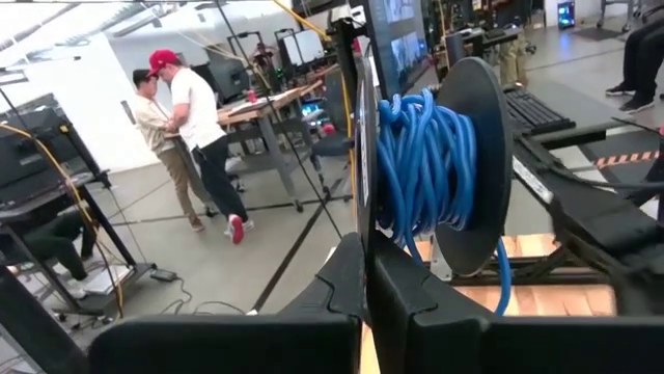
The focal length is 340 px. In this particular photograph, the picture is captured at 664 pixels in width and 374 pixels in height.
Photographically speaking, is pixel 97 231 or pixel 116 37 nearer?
pixel 97 231

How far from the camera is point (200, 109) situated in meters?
2.469

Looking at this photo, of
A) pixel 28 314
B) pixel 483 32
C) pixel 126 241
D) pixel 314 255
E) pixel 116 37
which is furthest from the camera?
pixel 116 37

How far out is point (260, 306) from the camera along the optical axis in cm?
204.5

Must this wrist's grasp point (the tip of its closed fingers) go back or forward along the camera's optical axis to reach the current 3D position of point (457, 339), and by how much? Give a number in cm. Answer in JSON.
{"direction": "back", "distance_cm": 6.6}

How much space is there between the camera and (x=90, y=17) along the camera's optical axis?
446.7 centimetres

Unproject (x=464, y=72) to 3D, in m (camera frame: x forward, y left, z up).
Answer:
(0.120, -0.047, 0.042)

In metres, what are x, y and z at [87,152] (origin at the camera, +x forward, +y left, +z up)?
(2.236, 1.660, 0.255)

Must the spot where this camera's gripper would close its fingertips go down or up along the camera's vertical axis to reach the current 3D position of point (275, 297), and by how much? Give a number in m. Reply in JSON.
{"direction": "down", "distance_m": 0.649}

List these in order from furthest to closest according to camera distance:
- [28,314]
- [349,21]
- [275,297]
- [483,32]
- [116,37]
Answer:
[116,37] → [483,32] → [275,297] → [28,314] → [349,21]

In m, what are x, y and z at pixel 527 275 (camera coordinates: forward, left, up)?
(0.720, -0.417, -0.185)

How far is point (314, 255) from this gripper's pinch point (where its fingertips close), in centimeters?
231.5

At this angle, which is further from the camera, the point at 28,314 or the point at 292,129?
the point at 292,129

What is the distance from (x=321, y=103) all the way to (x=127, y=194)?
3.197 metres

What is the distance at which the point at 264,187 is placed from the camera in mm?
3723

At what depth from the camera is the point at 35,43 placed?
438.1 cm

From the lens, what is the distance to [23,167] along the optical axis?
2017 millimetres

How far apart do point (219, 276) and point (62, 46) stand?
4315 millimetres

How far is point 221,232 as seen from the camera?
3.108 meters

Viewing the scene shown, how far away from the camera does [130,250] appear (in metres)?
3.072

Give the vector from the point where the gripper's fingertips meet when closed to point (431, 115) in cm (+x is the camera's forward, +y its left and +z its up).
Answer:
(0.3, -2.2, 4.4)

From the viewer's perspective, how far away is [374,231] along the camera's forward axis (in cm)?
9.1

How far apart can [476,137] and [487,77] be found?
19 mm

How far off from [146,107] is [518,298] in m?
3.255

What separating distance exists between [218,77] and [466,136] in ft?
12.889

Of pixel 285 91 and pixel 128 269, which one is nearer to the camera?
pixel 128 269

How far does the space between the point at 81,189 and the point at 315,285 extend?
2.826 meters
